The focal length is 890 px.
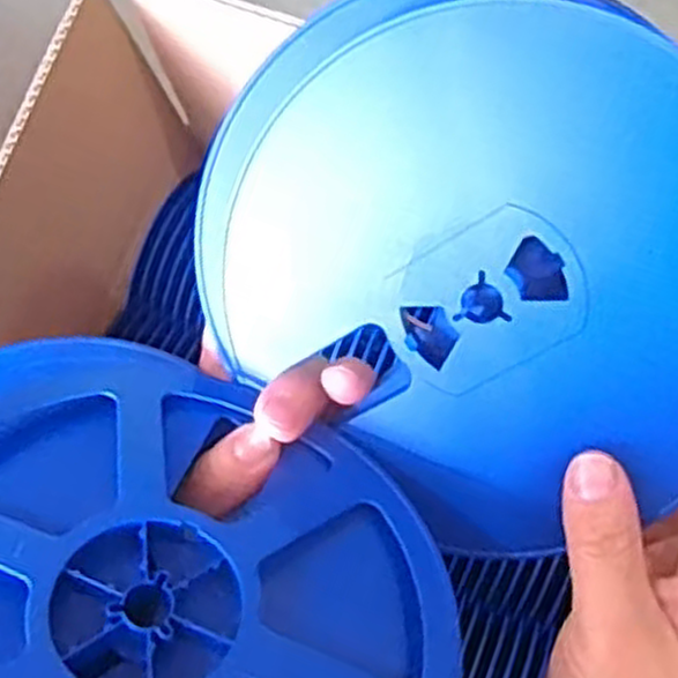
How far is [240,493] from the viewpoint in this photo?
0.939 ft

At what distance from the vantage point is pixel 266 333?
307 mm

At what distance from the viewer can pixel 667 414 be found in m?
0.278

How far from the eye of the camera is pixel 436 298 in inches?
11.08

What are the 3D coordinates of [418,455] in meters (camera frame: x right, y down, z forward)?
(0.026, 0.040, 0.297)

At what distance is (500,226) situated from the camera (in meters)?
0.271

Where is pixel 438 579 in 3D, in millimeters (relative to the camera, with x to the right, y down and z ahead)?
(29, 72, 263)

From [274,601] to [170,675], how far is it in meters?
0.046

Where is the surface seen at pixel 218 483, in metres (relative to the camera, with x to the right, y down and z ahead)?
(-0.039, 0.048, 0.286)

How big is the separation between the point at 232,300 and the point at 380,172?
6.6 cm

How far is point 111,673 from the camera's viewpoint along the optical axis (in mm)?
244

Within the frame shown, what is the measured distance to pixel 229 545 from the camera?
257 millimetres

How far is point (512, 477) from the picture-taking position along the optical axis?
0.964 feet

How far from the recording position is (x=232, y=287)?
30.2cm
